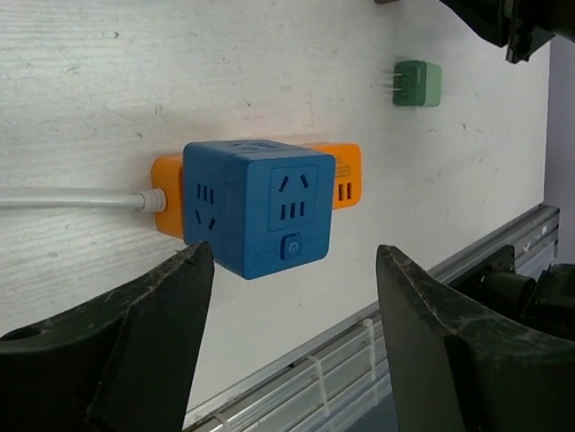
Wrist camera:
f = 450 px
The cube at (258, 206) appears at a camera distance of 21cm.
The z-distance from the camera to pixel (505, 285) is 55cm.
Pixel (505, 285) lies at a distance from the cube at (258, 206) of about 45cm.
Between pixel (551, 151) and pixel (165, 335), the lens is nearest to pixel (165, 335).
From the camera's viewpoint, the closer of pixel (544, 217) and pixel (511, 25) is pixel (511, 25).
Pixel (361, 70) is at a depth of 38cm.
The vector from pixel (544, 217) to pixel (165, 335) has a length of 77cm.
